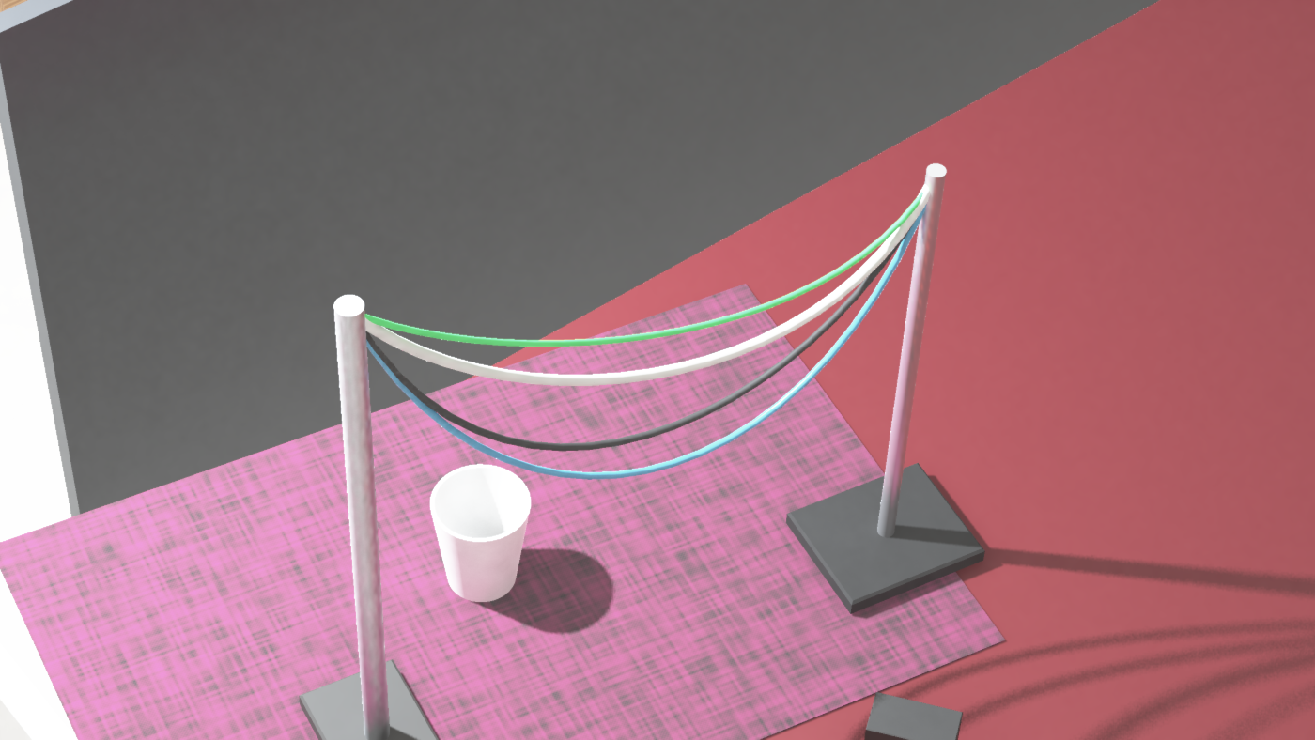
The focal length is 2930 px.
**Question:** How far is the spot at pixel 817,558 from me, looking through this camera? (in m) A rough figure will do.
**Answer:** Depth: 2.2 m.

**Question:** How far is the cup seen at 480,529 from me, looking through this camera? (in m) A rough figure will do.
**Answer:** Depth: 2.2 m.

**Question:** How far is the spot at pixel 1309,610 from me, looking through this camera? (in m) A rough figure will do.
**Answer:** Depth: 2.2 m.

